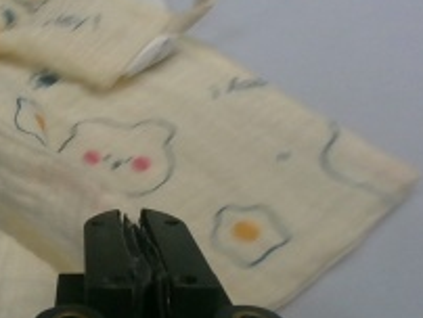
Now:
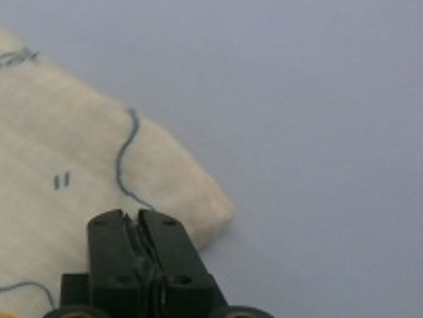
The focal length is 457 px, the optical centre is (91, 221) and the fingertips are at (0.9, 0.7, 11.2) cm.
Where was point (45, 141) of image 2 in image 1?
[272, 133]
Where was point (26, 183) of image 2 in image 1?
[259, 154]
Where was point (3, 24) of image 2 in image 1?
[241, 63]
